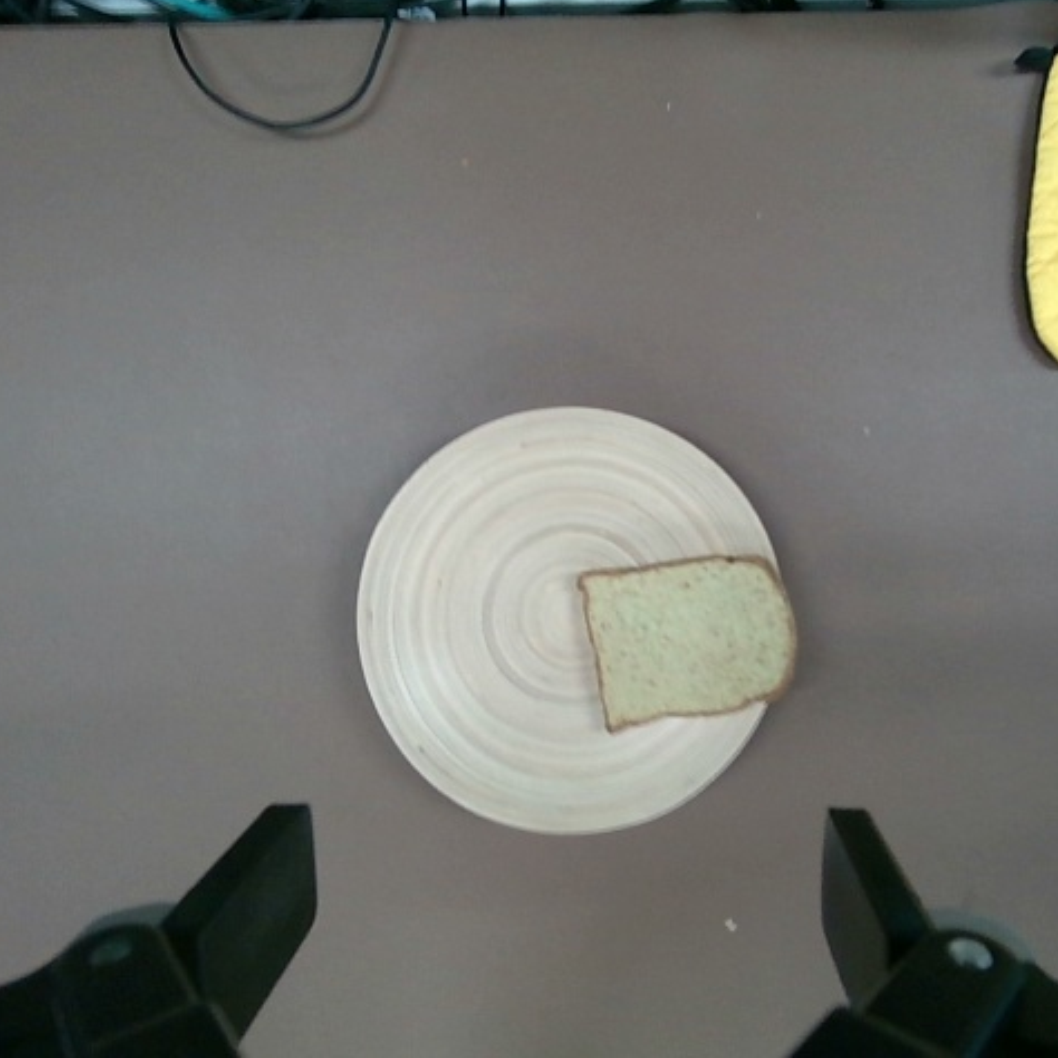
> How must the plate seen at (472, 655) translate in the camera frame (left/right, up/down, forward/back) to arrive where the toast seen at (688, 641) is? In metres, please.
0.158 meters right, then 0.012 meters up, then 0.013 meters back
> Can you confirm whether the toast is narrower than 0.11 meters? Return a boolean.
False
